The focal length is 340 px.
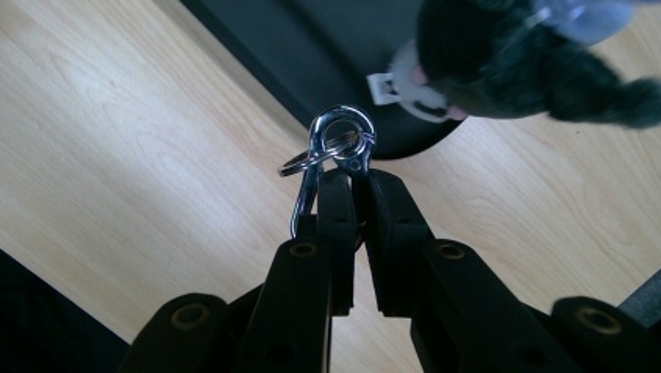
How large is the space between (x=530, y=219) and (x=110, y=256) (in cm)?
34.6

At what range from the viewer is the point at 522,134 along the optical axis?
27.5 centimetres

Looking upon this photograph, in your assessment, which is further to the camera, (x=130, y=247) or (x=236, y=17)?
(x=130, y=247)

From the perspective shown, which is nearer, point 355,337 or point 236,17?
point 236,17

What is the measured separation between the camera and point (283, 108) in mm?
256

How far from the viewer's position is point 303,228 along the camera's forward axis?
0.289ft

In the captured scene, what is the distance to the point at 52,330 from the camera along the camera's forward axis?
32.6cm

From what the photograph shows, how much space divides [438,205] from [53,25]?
31.2 cm

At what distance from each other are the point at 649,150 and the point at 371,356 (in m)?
0.297

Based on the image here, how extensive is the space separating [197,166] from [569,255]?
0.324 meters

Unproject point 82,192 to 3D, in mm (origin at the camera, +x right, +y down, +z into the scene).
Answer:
(-188, 5, 255)

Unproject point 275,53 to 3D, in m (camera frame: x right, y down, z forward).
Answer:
(-0.040, -0.097, 0.248)

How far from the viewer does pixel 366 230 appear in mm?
98

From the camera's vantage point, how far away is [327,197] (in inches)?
3.52

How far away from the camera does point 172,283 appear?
0.273 metres

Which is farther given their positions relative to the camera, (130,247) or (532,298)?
(532,298)

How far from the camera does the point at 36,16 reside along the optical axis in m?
0.232

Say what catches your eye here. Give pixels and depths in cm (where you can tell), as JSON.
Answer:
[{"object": "dark fuzzy plush toy", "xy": [505, 61]}, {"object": "silver keychain clasp", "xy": [338, 139], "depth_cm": 12.1}, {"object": "tray", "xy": [311, 52], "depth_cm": 24.9}]
